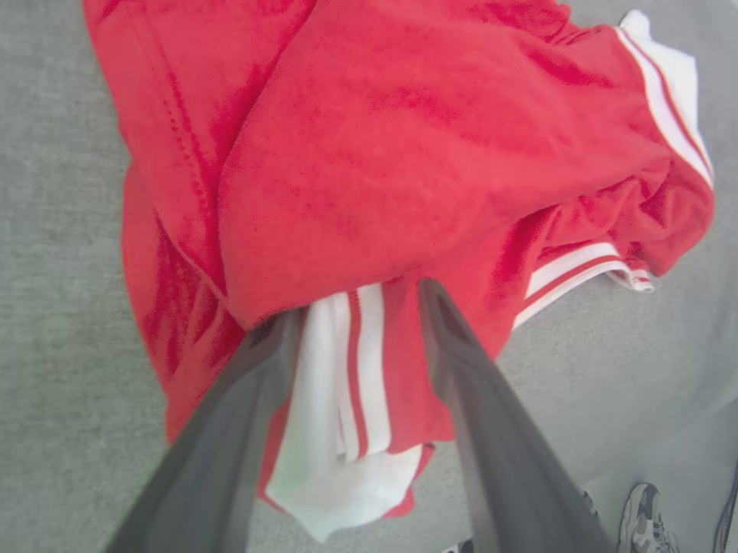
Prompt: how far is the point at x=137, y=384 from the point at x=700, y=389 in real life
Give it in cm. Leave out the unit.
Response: 40.5

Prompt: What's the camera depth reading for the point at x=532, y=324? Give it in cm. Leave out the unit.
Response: 19.7

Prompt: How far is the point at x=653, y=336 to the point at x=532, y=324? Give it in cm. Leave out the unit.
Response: 12.7

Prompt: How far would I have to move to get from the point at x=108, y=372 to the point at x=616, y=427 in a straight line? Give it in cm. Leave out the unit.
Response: 29.4

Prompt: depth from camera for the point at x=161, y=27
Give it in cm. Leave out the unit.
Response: 11.0

